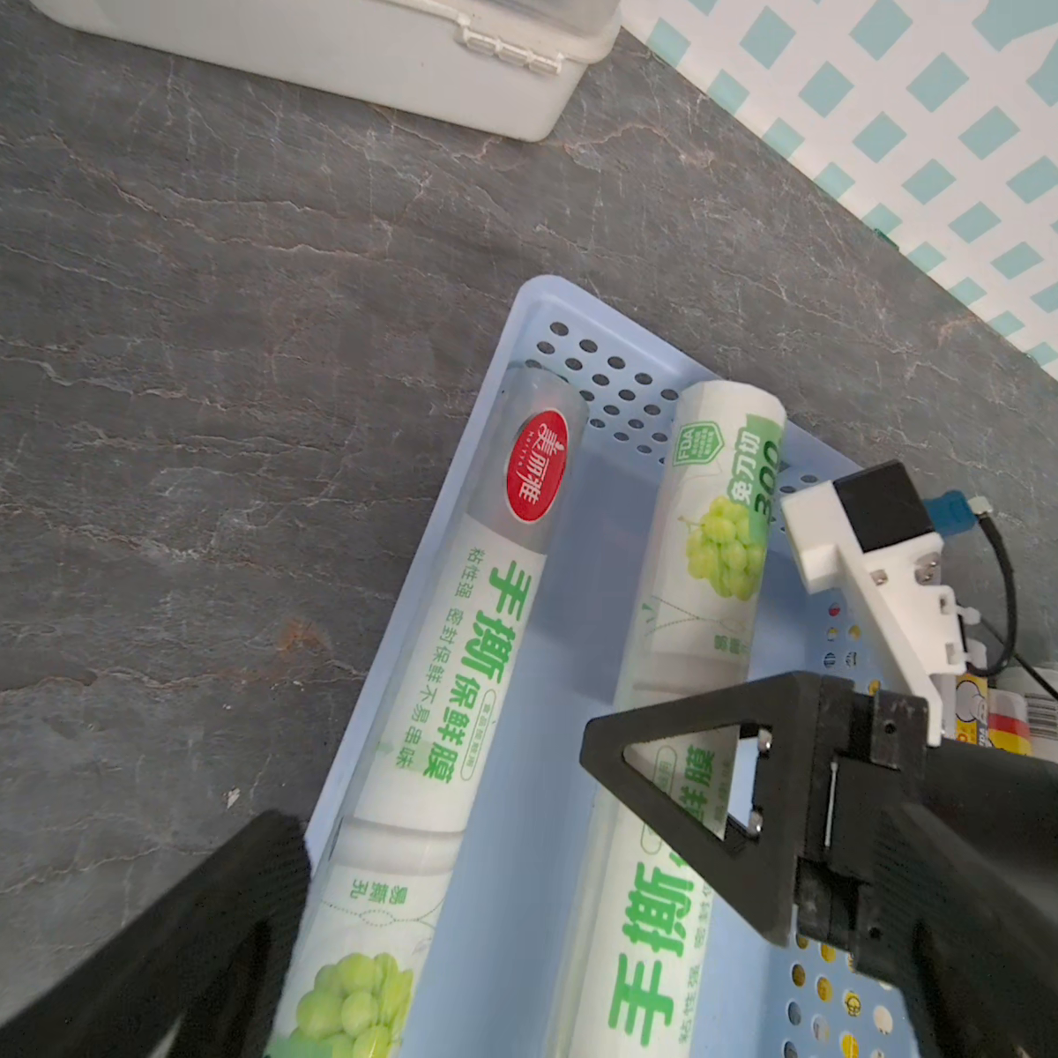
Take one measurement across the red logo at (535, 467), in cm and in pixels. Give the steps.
True size ~ 5.0 cm
Edge pixels: (519, 518), (555, 411)
Size in the image = sqrt((555 - 519)**2 + (518 - 411)**2) = 113 px
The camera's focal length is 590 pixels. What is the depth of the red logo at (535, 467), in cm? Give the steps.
Distance = focal length * true size / size in the image = 590 * 5.0 / 113 = 26.1 cm
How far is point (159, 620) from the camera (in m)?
0.227
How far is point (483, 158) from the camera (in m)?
0.348
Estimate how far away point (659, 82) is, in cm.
43.5
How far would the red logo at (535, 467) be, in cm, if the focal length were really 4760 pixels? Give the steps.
Distance = focal length * true size / size in the image = 4760 * 5.0 / 113 = 210.6 cm
